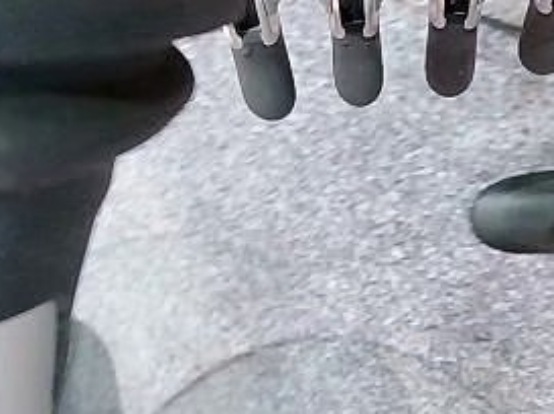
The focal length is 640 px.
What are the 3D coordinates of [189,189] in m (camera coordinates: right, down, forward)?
(-0.083, -0.016, 0.669)

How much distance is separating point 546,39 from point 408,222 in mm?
437

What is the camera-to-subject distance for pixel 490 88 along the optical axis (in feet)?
1.794

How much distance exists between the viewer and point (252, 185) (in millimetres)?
639

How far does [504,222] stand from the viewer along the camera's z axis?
52.2 centimetres

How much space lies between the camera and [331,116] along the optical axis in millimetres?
602

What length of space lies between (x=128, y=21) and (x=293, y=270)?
1.912 feet

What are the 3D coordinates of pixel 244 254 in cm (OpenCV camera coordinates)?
(-3.0, 4.8, 65.2)

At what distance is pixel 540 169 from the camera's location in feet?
1.749

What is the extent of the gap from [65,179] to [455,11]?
0.118 m

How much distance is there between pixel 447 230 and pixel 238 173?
211 millimetres

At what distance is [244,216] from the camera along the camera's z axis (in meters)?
0.647

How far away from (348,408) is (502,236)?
0.766 feet

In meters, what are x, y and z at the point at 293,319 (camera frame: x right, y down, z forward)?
(0.017, 0.112, 0.637)

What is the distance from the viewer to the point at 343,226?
0.605 m

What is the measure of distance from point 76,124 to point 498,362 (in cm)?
57.1

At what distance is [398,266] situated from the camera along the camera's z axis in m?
0.588

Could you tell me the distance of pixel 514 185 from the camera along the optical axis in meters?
0.527
